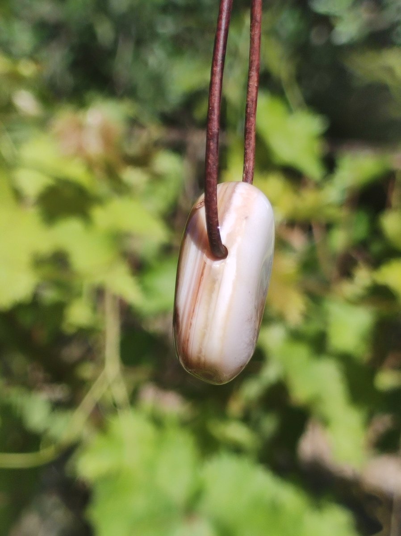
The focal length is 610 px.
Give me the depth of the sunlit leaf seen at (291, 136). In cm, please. 34 centimeters
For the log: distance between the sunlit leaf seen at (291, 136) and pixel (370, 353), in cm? 13 centimeters
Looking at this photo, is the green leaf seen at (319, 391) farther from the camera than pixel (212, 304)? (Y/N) Y
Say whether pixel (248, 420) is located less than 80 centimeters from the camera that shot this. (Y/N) Y
